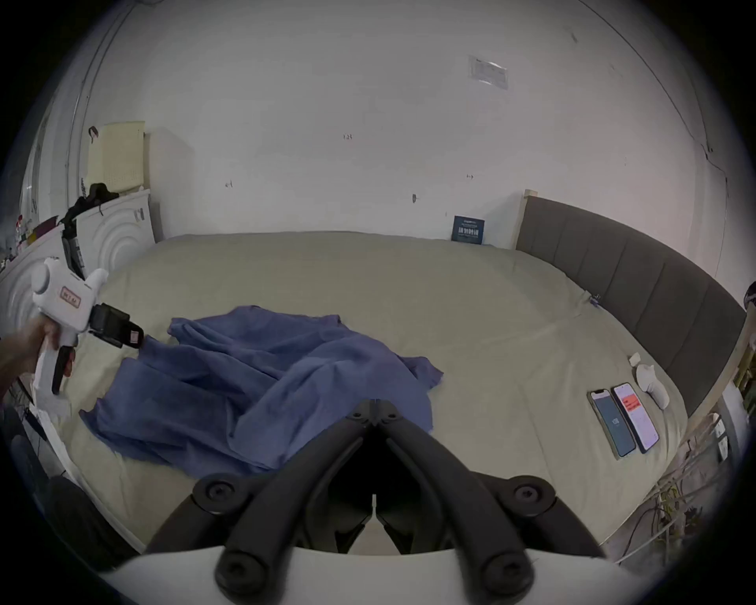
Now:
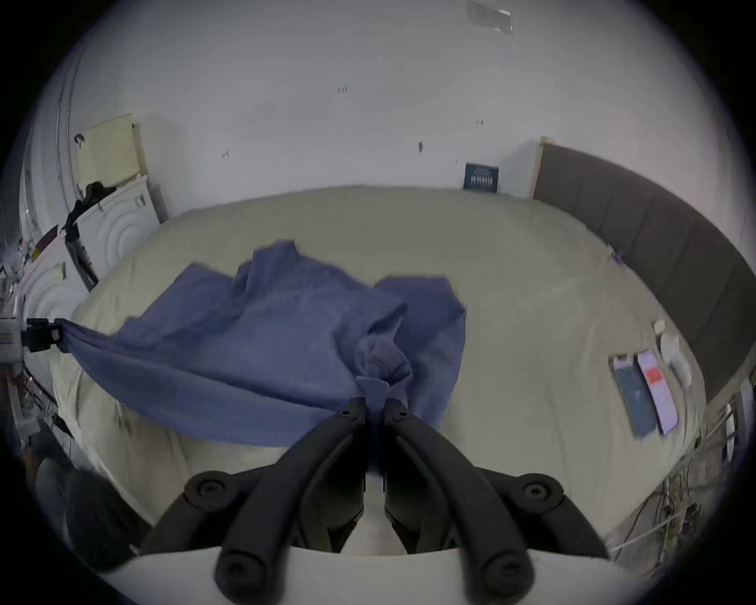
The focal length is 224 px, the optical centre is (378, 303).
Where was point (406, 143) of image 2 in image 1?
[400, 194]
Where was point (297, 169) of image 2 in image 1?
[296, 210]
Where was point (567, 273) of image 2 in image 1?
[548, 319]
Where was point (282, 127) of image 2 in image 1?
[286, 165]
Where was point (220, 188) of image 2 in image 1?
[218, 217]
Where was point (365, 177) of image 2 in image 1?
[360, 224]
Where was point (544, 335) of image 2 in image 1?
[529, 374]
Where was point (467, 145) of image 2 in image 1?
[457, 199]
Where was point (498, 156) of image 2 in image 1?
[485, 209]
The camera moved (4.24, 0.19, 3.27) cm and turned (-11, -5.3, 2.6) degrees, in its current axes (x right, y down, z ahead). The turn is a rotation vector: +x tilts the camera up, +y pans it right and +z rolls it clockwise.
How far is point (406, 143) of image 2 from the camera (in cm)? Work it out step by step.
In image 1: (400, 194)
Lens distortion: too large to triangulate
Depth ≈ 84.1 cm
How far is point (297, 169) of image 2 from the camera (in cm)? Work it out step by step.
In image 1: (296, 210)
Lens distortion: too large to triangulate
Depth ≈ 92.1 cm
